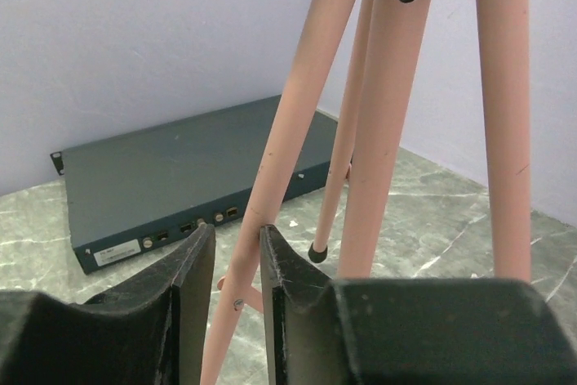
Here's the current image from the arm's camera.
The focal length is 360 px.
In the direction the gripper is pointing, how far off is the pink tube-legged tripod at pixel [388, 42] (centimetres)? Reply in plain English.
Something like 2.8 cm.
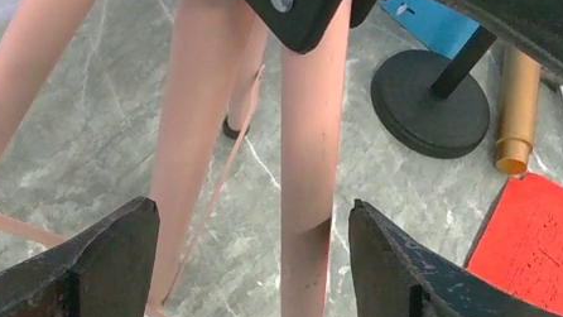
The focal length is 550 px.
In the direction the gripper is pointing, how far off is the red sheet-music page at pixel [556, 254] (centimetres)? Reply in plain English.
Something like 12.7 cm.
